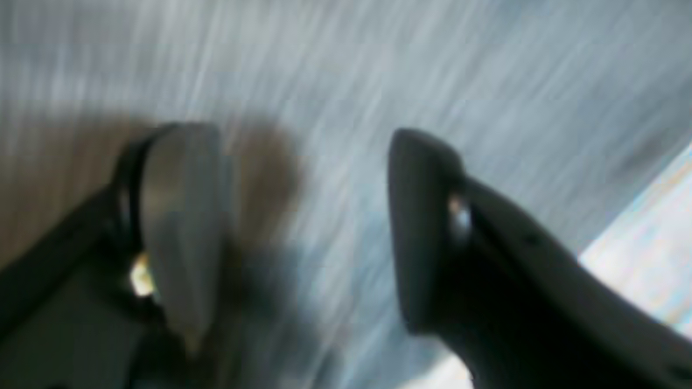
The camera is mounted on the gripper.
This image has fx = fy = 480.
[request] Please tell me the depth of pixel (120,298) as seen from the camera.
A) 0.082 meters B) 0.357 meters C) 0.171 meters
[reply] A)
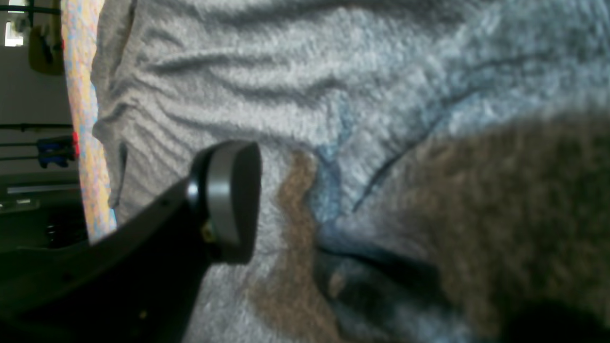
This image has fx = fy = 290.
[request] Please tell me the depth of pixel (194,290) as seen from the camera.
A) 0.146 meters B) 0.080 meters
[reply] B)
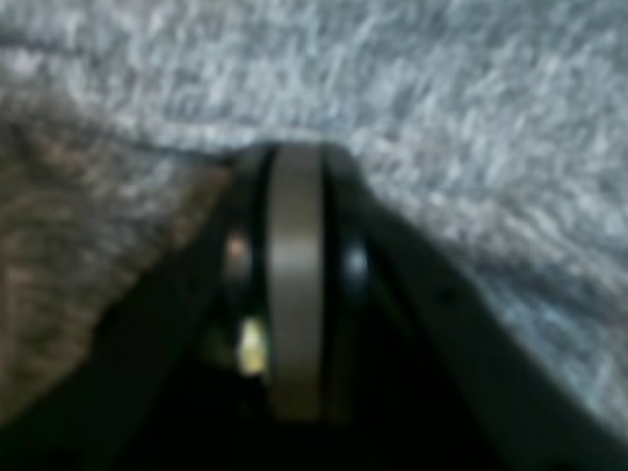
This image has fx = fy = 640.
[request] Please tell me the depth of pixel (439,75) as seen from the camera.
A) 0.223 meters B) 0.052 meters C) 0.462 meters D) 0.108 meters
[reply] D)
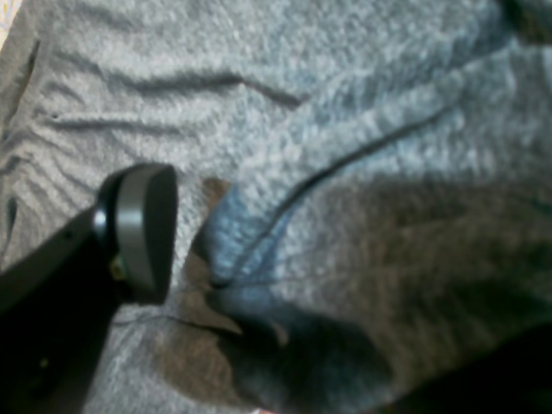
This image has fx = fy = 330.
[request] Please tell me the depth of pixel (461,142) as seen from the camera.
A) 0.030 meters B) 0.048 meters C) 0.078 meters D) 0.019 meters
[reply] C)
